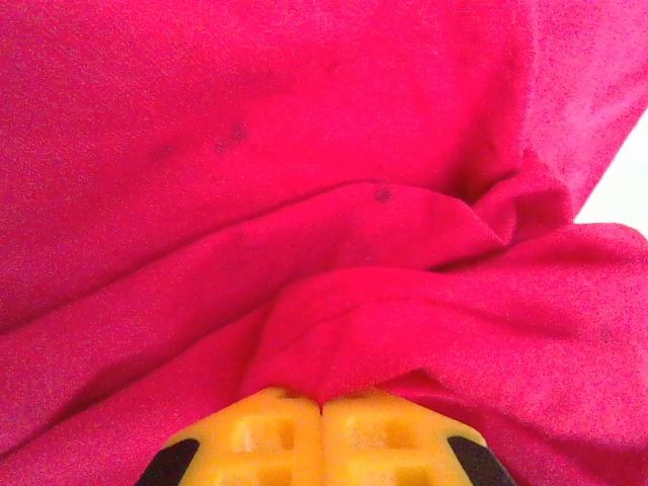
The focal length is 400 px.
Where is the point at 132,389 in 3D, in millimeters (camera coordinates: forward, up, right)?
(101, -37, -47)

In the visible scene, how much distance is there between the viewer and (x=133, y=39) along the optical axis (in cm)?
7.5

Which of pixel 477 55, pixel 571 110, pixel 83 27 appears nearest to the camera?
pixel 83 27

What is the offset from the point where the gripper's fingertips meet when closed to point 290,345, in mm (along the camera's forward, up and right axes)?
(2, 11, -7)

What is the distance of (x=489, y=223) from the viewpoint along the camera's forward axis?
139mm

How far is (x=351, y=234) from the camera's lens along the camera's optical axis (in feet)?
0.416

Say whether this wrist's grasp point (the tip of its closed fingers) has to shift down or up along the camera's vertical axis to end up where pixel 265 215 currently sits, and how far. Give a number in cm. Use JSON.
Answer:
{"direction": "up", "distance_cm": 4.3}

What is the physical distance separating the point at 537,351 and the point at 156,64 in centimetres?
10.8

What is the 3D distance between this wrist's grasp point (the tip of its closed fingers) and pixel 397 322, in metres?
0.025

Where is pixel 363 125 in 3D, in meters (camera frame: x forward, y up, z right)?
(0.118, 0.035, 0.014)

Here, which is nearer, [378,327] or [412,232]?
[378,327]

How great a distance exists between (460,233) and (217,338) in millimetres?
83

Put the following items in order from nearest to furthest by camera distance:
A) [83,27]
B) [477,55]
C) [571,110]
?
1. [83,27]
2. [477,55]
3. [571,110]

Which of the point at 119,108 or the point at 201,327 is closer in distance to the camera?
the point at 119,108

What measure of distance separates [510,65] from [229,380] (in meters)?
0.124

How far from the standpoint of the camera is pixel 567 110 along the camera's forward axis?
0.185 m

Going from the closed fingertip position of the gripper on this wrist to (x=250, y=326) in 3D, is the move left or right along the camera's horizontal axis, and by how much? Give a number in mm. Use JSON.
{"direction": "left", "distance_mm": 20}

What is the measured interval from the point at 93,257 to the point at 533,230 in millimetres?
143

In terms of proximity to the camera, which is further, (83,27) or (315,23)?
(315,23)

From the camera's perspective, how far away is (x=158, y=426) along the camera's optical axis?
9.9cm

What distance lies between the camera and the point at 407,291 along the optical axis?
0.104 m

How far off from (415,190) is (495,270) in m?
0.038

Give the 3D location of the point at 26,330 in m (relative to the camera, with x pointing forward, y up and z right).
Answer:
(0.088, -0.019, -0.066)

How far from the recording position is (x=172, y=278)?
101mm

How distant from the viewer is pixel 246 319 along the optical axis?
11.3 cm

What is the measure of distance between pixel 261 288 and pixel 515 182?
0.098 metres

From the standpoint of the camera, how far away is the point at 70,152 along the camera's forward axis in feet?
0.254
